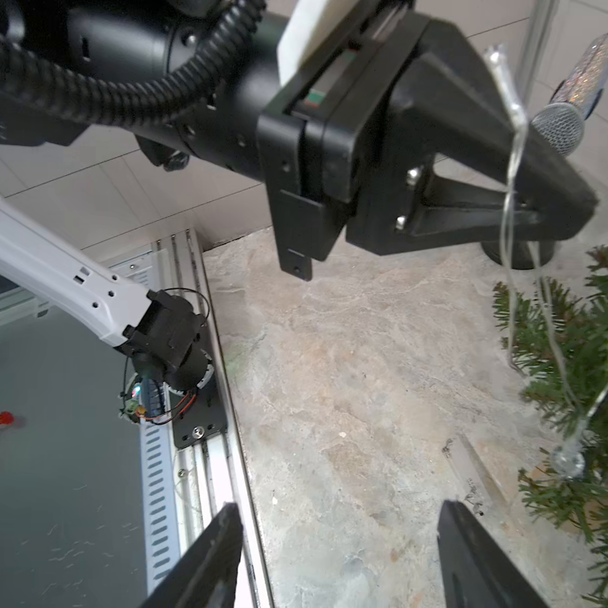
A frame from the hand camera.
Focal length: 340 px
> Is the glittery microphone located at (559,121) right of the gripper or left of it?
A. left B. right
B
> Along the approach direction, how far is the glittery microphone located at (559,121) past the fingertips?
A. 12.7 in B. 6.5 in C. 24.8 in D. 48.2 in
A
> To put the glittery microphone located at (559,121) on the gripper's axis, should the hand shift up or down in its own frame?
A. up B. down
A
